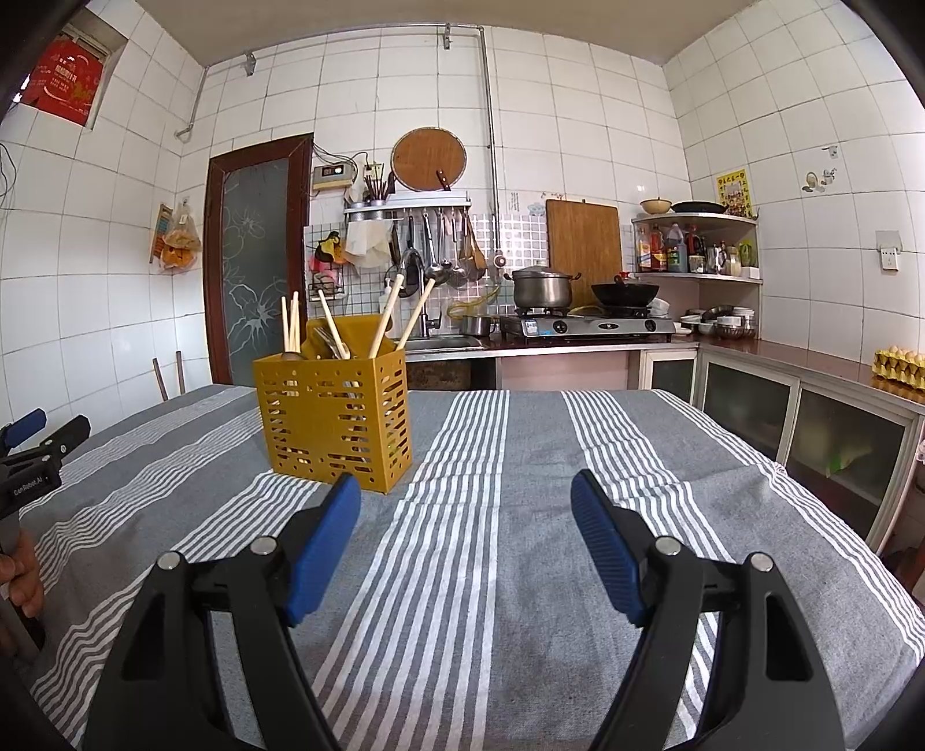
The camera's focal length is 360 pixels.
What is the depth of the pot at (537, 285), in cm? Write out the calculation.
True span ~ 16.5 cm
Opposite edges: (542, 266), (542, 308)
Span in pixels = 308 - 266 = 42 px
Depth = focal length * true span / span in pixels = 360 * 16.5 / 42 = 141.4 cm
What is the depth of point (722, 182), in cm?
141.8
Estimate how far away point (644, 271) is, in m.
1.706
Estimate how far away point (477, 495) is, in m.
0.308
